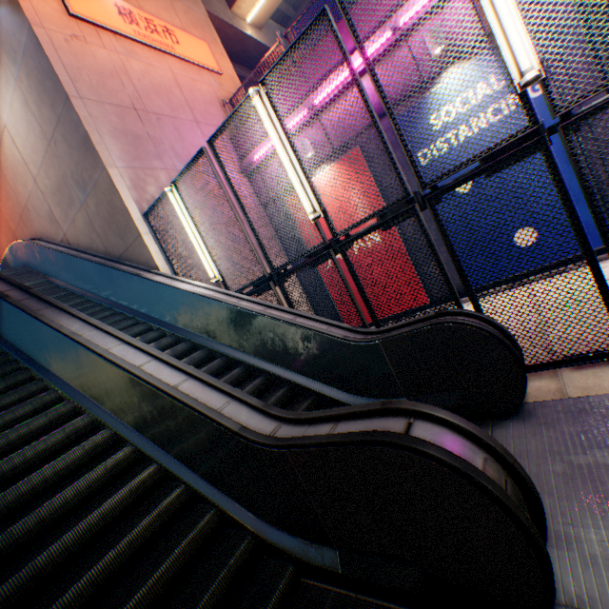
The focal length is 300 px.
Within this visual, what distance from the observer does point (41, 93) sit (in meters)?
6.50

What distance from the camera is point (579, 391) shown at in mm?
3027

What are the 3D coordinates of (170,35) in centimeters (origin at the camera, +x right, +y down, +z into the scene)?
(-387, -778, 881)

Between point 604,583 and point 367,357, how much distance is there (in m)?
2.48

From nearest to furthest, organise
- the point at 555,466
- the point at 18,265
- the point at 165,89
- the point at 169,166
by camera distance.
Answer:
1. the point at 555,466
2. the point at 169,166
3. the point at 165,89
4. the point at 18,265

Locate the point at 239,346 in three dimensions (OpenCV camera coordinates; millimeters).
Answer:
(-1074, 698, 5020)

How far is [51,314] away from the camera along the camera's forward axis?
4055 millimetres

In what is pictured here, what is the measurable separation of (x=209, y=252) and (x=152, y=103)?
4.89m

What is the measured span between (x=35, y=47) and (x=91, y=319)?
6375mm

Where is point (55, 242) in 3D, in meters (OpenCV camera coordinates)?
(-6.56, -1.64, 8.03)

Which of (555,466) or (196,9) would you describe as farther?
(196,9)

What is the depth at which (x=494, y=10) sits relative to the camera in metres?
2.76

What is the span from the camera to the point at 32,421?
366 centimetres

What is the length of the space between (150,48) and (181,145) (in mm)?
2886

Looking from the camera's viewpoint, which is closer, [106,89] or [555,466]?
[555,466]

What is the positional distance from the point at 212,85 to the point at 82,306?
25.9ft

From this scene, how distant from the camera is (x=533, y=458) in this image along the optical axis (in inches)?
101

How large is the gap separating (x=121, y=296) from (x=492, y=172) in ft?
22.4

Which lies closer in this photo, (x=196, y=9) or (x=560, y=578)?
(x=560, y=578)

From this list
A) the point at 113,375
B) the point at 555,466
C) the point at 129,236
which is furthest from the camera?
the point at 129,236

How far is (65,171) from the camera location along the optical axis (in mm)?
6988

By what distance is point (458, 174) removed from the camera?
6605 millimetres

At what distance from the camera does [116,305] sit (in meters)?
6.62
